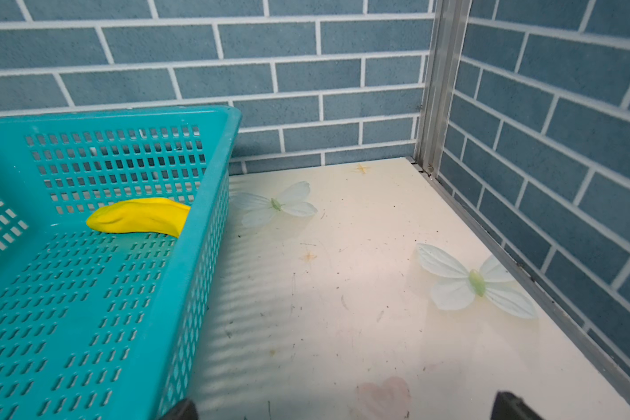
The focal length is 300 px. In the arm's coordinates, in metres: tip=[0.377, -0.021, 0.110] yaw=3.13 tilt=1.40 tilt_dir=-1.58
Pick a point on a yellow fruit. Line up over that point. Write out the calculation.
Yellow fruit: pixel (148, 214)
Going straight down, the gripper lands: below the image
Gap right in the image ≈ -0.193 m
Gap up in the image ≈ 0.214 m
Image right, in the arm's axes = (cos(yaw), sin(yaw)) = (cos(3.13), sin(3.13)) = (-1.000, 0.012)
Image up, in the arm's axes = (-sin(yaw), cos(yaw)) = (-0.012, -1.000)
Move = gap right * image right + gap up * image up = -0.193 * (-1.000, 0.012) + 0.214 * (-0.012, -1.000) = (0.190, -0.216) m
Target = tip + move = (0.377, -0.021) + (0.190, -0.216) = (0.567, -0.237) m
Distance to move = sqrt(0.190^2 + (-0.216)^2) = 0.288 m
Lined up before the move (within 0.02 m)? 0.288 >= 0.02, so no
